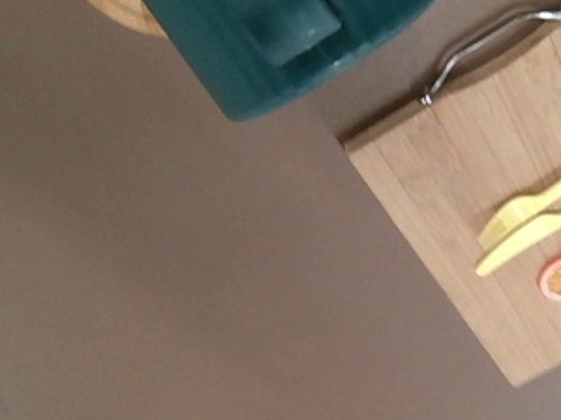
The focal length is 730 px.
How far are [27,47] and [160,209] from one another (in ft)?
0.445

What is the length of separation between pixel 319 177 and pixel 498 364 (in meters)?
0.272

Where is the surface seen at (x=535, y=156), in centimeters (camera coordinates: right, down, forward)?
(18.6, -3.9, 51.5)

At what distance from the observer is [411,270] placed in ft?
1.931

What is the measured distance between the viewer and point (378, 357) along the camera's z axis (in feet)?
2.114

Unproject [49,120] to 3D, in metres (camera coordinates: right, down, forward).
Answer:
(-0.141, -0.055, 0.476)

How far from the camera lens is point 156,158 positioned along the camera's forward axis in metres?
0.501

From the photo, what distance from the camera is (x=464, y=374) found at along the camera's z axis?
676mm

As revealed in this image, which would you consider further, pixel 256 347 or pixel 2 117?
pixel 256 347

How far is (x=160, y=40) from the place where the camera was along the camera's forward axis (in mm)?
454

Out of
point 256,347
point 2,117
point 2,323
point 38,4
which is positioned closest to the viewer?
point 38,4

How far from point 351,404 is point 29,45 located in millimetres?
418

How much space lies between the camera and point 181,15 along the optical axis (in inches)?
7.15

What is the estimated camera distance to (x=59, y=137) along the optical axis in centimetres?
48.4

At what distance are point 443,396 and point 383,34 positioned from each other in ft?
1.894

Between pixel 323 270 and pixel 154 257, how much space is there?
0.129 m

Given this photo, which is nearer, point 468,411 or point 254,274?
point 254,274

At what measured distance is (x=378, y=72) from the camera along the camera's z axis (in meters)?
0.482

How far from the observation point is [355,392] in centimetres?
66.9

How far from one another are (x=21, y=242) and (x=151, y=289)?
9.7 cm

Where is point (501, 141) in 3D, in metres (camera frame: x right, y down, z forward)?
(0.157, -0.049, 0.504)

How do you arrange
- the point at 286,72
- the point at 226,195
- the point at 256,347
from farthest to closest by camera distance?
the point at 256,347 → the point at 226,195 → the point at 286,72
